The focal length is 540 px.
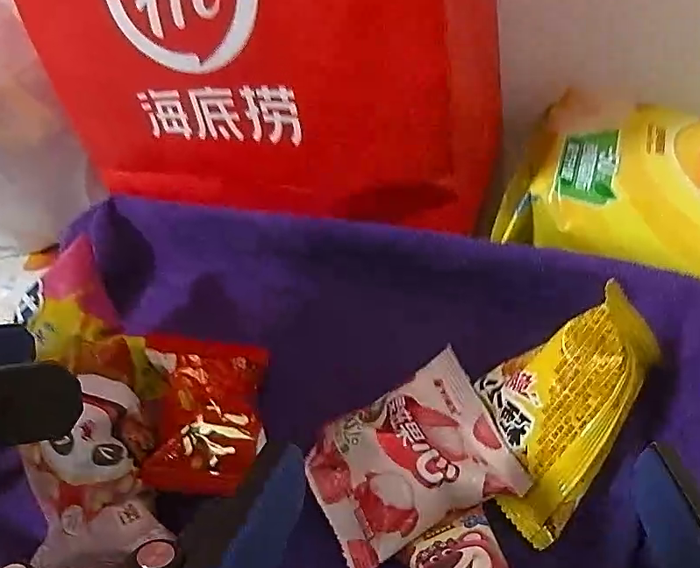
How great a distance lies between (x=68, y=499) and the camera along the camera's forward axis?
0.516ft

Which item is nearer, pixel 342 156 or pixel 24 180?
pixel 342 156

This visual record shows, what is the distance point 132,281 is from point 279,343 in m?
0.107

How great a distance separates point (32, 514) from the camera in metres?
0.212

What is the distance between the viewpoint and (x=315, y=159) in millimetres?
229

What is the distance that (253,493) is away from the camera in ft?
0.312

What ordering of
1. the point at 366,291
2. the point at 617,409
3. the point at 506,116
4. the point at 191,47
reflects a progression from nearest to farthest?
the point at 617,409 < the point at 191,47 < the point at 366,291 < the point at 506,116

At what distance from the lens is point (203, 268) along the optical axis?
289 millimetres

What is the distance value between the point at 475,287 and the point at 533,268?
0.027 meters

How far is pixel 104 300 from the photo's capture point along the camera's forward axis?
22.6 cm

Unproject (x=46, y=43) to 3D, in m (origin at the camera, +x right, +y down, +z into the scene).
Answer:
(-0.167, -0.124, 0.232)

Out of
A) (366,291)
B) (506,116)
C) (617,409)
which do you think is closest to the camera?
(617,409)

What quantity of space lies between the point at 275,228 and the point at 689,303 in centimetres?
18.7

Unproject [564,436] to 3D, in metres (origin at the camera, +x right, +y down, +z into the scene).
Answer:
(0.067, 0.049, 0.157)

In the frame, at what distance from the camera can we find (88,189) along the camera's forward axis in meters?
0.332

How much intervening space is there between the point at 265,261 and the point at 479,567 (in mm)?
178

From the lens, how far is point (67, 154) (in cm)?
31.5

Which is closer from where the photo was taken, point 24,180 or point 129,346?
point 129,346

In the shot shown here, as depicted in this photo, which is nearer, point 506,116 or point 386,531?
point 386,531

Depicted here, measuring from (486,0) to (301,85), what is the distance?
3.66 inches

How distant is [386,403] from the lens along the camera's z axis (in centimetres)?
20.0

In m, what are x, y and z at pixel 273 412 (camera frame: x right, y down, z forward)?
(-0.034, 0.054, 0.227)

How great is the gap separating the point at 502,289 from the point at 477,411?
58 mm
